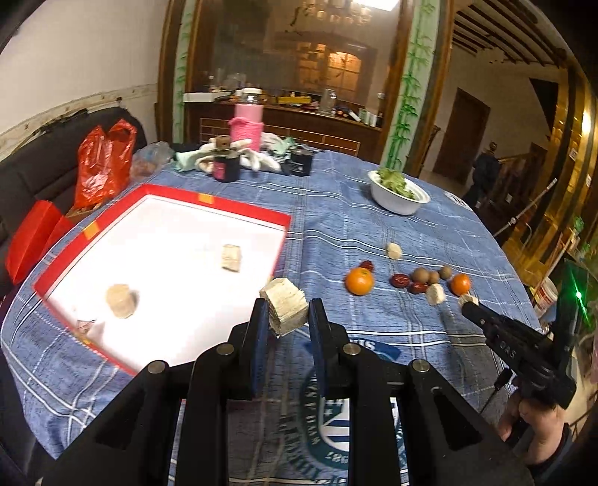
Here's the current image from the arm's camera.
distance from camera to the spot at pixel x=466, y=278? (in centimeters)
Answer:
26.8 cm.
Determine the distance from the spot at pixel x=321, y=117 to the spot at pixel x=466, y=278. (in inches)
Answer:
44.0 in.
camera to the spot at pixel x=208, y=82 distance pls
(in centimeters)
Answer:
123.1 cm.
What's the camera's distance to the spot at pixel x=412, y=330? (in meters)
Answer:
0.224 m.
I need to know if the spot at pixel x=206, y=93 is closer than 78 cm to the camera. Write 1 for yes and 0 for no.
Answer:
0
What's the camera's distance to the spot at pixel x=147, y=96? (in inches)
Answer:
49.2 in.
